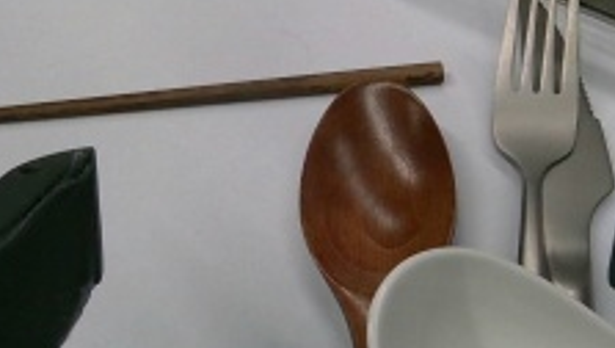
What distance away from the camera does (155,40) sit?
0.740 ft

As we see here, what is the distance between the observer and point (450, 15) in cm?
21.3

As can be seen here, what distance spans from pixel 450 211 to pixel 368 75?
0.062 m

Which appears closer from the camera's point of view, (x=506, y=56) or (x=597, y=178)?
(x=597, y=178)

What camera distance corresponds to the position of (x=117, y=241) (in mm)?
174

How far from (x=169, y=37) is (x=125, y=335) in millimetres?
117

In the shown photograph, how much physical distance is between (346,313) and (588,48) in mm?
123

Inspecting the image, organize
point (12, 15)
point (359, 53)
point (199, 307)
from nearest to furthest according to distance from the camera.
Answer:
point (199, 307) → point (359, 53) → point (12, 15)

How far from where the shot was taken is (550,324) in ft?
0.408

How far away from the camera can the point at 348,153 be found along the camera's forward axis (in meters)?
0.162

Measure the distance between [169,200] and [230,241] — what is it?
0.025 meters

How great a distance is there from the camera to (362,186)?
0.158m

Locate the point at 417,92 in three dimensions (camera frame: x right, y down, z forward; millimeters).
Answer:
(36, -27, 193)

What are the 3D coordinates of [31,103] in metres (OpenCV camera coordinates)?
(-0.099, -0.025, 0.210)

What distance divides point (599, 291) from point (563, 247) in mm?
13

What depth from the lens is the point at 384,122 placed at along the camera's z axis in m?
0.164

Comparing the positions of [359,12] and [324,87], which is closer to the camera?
[324,87]

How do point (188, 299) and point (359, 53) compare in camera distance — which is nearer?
point (188, 299)

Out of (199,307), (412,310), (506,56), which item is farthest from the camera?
(506,56)

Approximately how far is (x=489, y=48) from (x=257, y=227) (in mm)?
100

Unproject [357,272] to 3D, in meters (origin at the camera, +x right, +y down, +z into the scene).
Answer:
(0.012, 0.024, 0.148)

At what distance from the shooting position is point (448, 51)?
0.664ft

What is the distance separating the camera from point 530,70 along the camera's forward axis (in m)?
0.181
